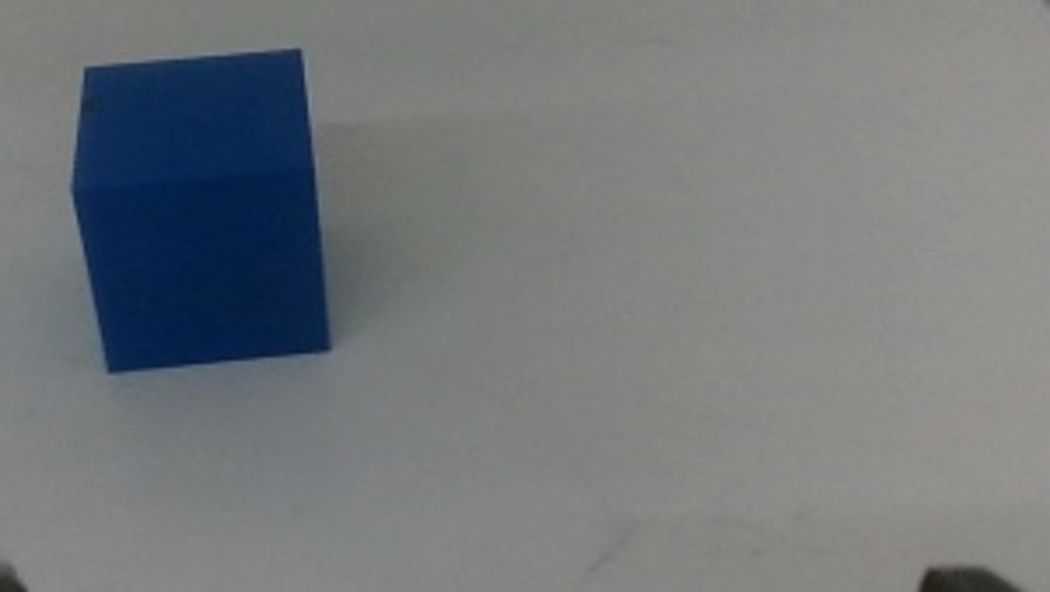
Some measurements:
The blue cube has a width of 50 millimetres.
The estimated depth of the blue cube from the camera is 326 millimetres.
